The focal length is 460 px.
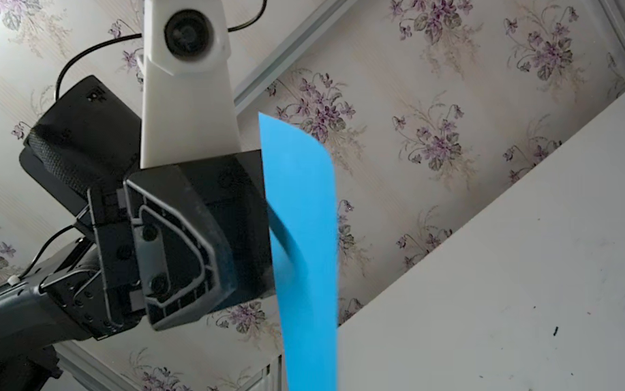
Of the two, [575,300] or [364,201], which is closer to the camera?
[575,300]

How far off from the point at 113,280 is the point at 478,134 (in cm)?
62.4

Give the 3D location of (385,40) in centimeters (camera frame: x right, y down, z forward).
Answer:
(11.4, -22.2, 68.6)

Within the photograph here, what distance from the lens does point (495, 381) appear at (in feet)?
1.736

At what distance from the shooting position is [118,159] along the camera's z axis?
0.279 metres

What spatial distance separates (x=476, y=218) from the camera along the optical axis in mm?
740

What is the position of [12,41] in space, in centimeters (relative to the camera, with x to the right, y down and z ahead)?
(-42.1, -20.4, 64.9)

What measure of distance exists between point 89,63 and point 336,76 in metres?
0.362

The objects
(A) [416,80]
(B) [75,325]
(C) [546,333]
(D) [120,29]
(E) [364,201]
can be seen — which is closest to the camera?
(B) [75,325]

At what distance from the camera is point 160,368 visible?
0.879 metres

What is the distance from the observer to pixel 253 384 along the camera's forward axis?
0.879 metres

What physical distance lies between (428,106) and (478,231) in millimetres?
200

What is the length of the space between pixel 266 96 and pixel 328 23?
5.74 inches

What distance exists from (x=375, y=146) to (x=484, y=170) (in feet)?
0.641

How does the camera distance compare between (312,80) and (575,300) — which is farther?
(312,80)

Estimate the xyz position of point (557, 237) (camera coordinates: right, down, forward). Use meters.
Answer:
(0.326, 0.050, 0.599)

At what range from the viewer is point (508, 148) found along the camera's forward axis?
762 mm

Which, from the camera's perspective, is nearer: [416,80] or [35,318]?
[35,318]

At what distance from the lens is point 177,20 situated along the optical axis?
0.205 metres

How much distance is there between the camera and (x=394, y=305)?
0.741m

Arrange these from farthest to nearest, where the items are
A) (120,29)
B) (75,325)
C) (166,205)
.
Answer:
(120,29) → (75,325) → (166,205)

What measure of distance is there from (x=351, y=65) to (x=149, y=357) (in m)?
0.607

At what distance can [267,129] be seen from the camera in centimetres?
14.5
